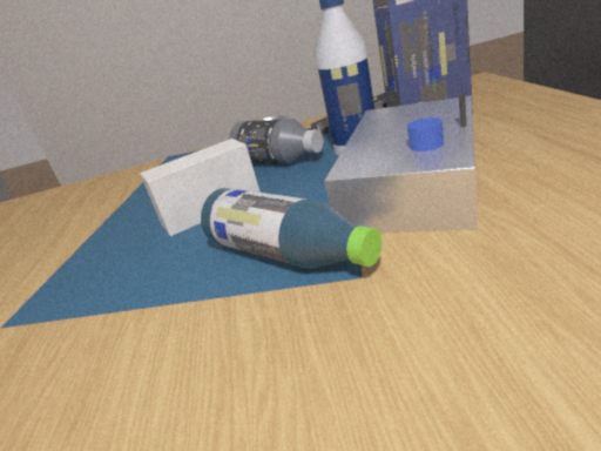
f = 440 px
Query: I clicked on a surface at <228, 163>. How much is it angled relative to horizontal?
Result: 90°
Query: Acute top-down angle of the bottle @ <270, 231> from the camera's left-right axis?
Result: 40°
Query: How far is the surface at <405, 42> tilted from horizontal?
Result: 90°
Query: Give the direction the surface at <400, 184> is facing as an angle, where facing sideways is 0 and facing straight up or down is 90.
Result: 0°
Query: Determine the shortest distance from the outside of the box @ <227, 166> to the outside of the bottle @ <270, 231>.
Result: 0.063 meters
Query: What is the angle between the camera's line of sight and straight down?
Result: 63°
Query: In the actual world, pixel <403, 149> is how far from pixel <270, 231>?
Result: 0.158 meters
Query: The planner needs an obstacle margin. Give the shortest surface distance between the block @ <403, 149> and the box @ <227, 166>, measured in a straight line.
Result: 0.123 meters
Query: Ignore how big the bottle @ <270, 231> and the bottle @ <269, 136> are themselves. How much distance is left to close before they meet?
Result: 0.151 meters
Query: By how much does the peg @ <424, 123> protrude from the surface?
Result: 0.022 meters
